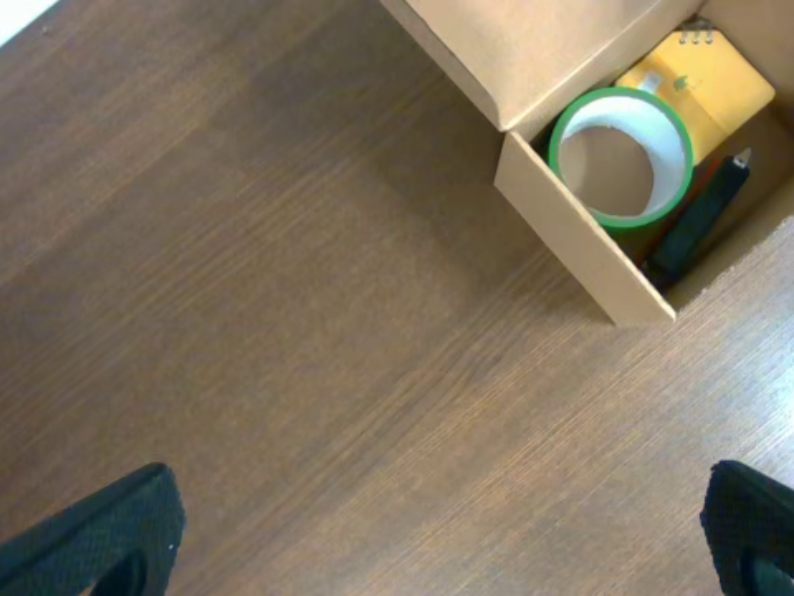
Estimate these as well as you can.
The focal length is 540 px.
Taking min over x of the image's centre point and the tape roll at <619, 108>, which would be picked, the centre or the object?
the centre

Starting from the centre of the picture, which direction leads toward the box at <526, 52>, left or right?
right

